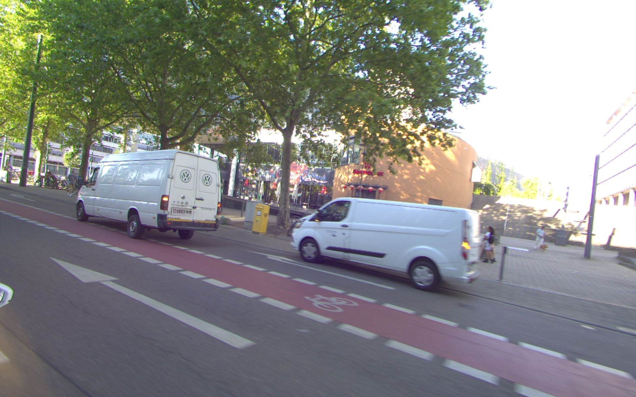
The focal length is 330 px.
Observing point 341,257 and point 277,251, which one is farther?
point 277,251

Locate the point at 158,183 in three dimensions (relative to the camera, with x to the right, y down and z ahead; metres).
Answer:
(-4.44, -0.64, 9.00)

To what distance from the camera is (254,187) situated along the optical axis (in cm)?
5357

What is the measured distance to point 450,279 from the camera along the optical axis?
24.3 feet

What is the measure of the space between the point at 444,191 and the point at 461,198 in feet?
16.5

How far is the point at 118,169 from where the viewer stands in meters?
10.6

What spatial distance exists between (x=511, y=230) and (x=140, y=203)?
3816 cm

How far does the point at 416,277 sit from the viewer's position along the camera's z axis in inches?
307

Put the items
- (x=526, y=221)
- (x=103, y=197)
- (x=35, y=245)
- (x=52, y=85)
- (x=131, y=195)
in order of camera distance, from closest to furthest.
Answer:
(x=35, y=245)
(x=131, y=195)
(x=103, y=197)
(x=52, y=85)
(x=526, y=221)

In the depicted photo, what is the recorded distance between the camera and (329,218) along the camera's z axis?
9239 millimetres

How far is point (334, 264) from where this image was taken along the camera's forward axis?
9.69 meters

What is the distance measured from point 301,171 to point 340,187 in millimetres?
10526

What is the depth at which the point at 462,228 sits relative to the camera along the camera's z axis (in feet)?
24.1

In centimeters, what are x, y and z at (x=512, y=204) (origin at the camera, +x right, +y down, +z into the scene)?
(2941, -37, 4985)

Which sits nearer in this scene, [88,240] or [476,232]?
[476,232]

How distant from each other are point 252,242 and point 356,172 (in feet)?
87.1

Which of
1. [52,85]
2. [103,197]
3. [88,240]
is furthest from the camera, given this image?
[52,85]

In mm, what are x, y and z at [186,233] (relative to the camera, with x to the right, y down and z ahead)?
(-4410, 844, 10874)

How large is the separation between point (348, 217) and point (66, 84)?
22.9 meters

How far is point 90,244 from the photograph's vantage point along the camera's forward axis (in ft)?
25.8

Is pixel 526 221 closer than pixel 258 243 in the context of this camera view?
No

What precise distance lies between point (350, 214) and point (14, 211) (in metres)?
13.0

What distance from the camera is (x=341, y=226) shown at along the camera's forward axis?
29.4 feet
